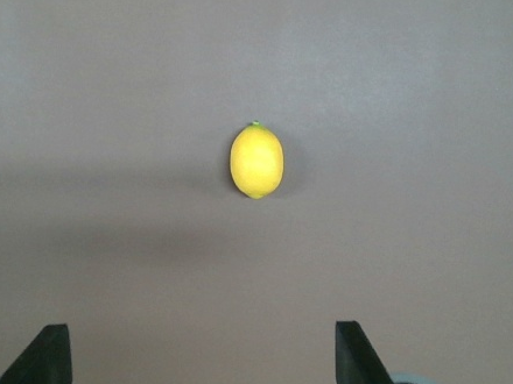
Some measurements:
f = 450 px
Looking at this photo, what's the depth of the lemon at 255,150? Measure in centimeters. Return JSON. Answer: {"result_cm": 51.7}
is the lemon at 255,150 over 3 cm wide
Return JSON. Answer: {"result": true}
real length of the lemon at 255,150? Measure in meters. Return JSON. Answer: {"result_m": 0.092}
